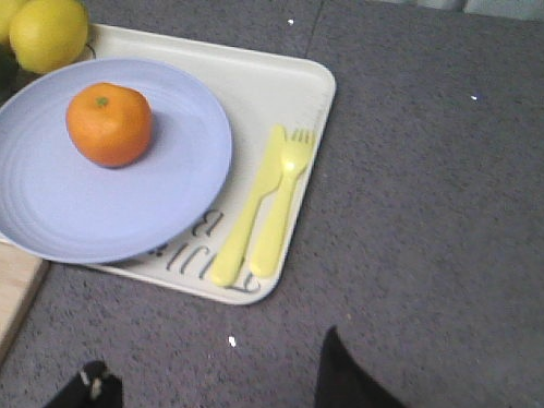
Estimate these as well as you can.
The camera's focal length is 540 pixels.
Which way to the plate at (x=69, y=210) from the tool tip, left or right? Reply in plain English. Answer: The answer is left.
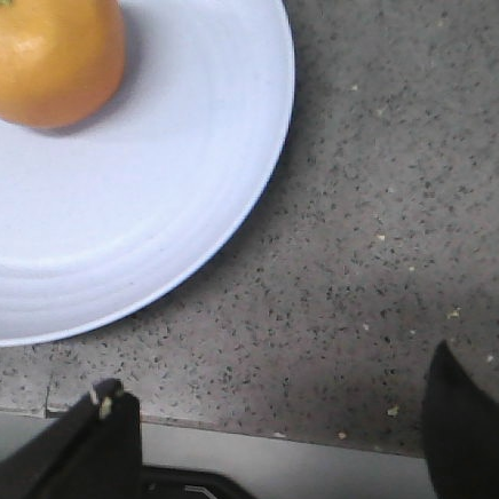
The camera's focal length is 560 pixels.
Which way to the plate at (x=42, y=235) from the tool tip, left or right? Reply in plain English. Answer: The answer is left.
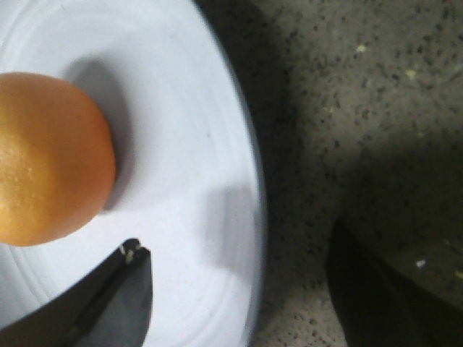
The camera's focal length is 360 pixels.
Which way to the plate at (x=147, y=58) from the tool tip, left or right? Reply in plain English. Answer: The answer is left.
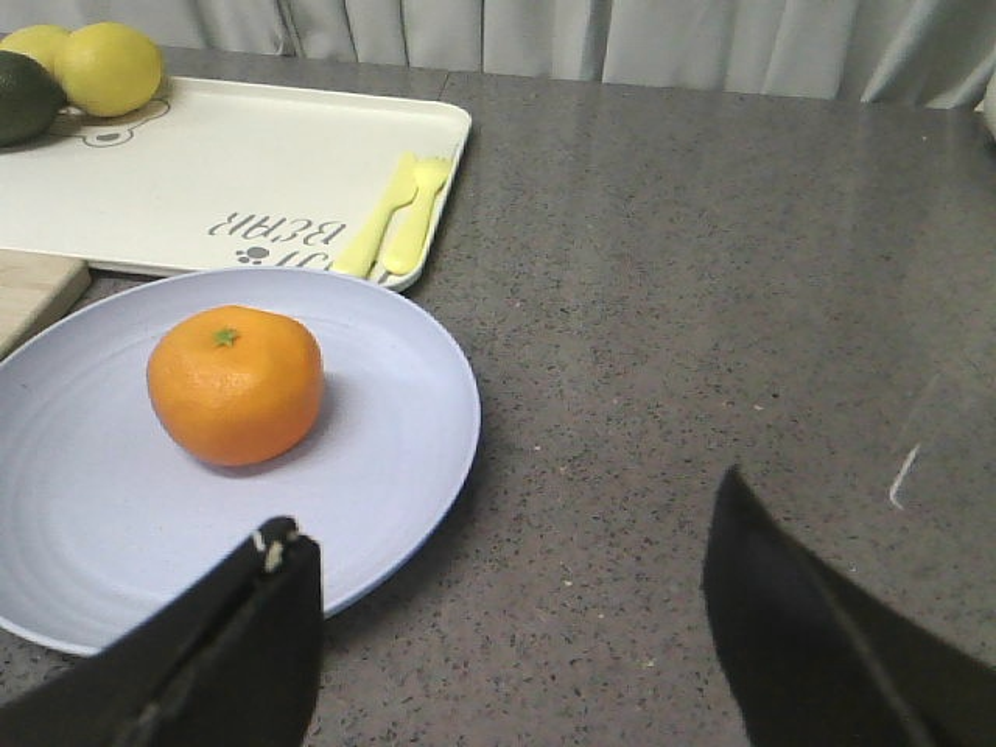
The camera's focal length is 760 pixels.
Which way to the plate at (x=115, y=520) from the tool tip, left or right? Reply in plain English. Answer: The answer is left.
